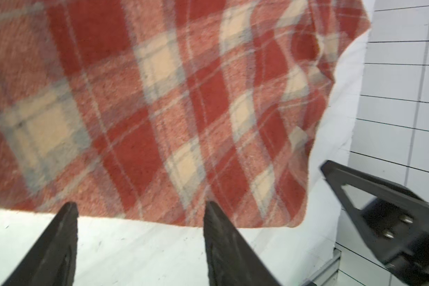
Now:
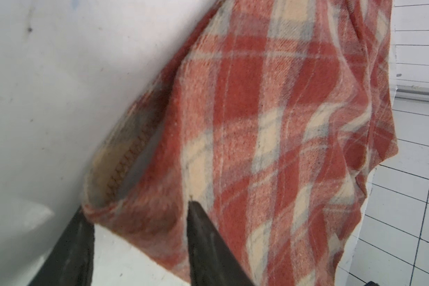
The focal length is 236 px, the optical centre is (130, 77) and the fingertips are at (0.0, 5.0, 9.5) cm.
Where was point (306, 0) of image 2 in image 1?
out of view
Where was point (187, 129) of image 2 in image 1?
[13, 91]
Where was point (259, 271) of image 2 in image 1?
[194, 183]
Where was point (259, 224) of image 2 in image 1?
[181, 144]
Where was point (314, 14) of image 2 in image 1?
out of view
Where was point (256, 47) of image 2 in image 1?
out of view
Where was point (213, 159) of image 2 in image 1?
[78, 106]
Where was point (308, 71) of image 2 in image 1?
out of view
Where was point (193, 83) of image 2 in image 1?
[1, 47]
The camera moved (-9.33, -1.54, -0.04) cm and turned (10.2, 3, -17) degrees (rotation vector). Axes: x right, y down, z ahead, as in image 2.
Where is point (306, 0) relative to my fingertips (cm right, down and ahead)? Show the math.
Same point in image 1: out of view, so can't triangulate
Depth by eye: about 17.5 cm
Right of the camera: about 13.1 cm
Down from the camera: about -5.4 cm
Offset = (right, down, depth) - fingertips = (13.1, -5.4, 17.5) - (0.0, 5.0, 9.5) = (13.1, -10.4, 8.0) cm
Would the fingertips close on that exact spot? no
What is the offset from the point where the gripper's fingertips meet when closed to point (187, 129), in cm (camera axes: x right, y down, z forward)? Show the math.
Same point in image 1: (13, 91)
Lens distortion: small
Corrected for the turn = (13, 91) rotated by (-10.2, -3, 17) degrees = (-10, 96)
Parallax in x = -10 - 187 = -197 px
Pixels from centre = -10 - 130 = -140 px
Depth = (focal length * move right - pixels from centre * move ahead) / parallax = (236 * (-9.33) - (-140) * (-0.04)) / (-197) = (-2201.88 - 5.6) / (-197) = -2207.48 / (-197) = 11.2 cm
Right of the camera: about 2.7 cm
Down from the camera: about 2.3 cm
Offset = (right, down, depth) - fingertips = (2.7, 2.3, 11.2) - (0.0, 5.0, 9.5) = (2.7, -2.7, 1.7) cm
Would the fingertips close on that exact spot? no
